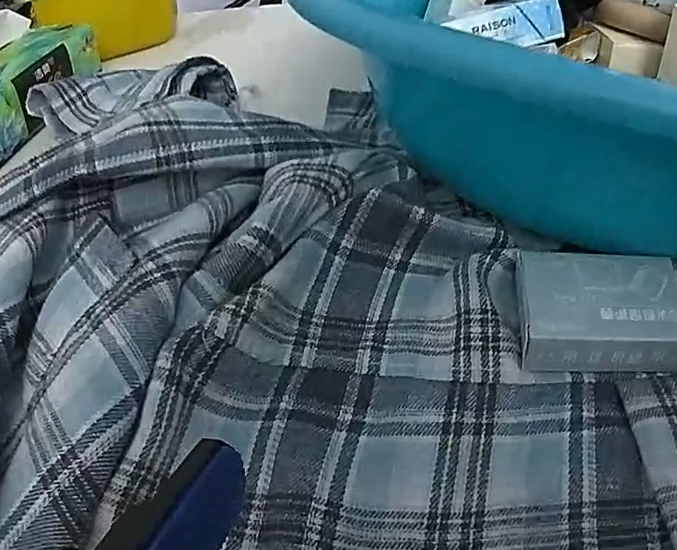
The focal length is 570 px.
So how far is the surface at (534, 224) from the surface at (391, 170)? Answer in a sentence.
The 3D distance between the surface at (534, 224) and the surface at (391, 170) comes to 6.7 cm.

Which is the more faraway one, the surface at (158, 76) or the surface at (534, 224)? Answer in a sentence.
Comparing how far the surface at (158, 76) and the surface at (534, 224) are from the camera, the farther is the surface at (158, 76).

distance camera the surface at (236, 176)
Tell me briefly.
The camera depth at the surface at (236, 176) is 24.6 cm.

